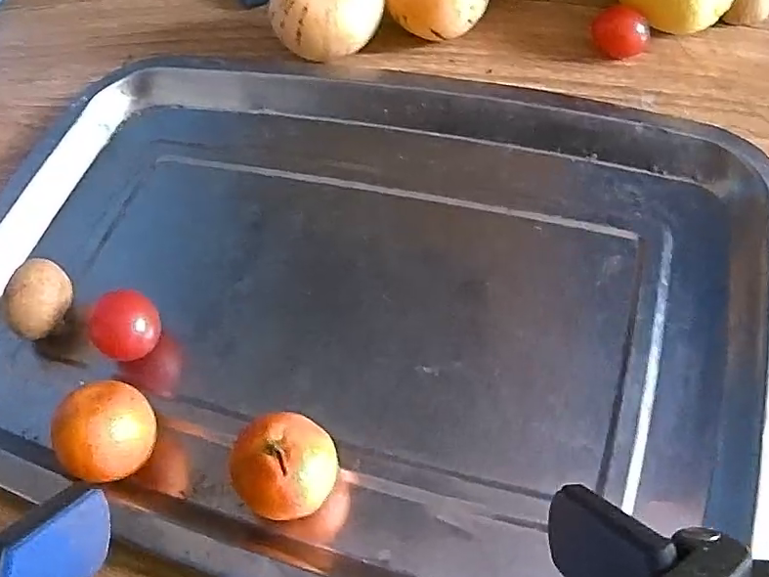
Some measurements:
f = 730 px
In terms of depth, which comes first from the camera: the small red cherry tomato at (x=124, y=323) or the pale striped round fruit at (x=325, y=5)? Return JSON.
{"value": "small red cherry tomato"}
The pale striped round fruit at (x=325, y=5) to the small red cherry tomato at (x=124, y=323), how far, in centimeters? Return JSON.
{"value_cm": 15.5}
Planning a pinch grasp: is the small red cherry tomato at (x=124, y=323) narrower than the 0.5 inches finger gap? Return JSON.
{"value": false}
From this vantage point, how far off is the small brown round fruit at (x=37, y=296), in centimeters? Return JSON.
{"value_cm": 24.1}
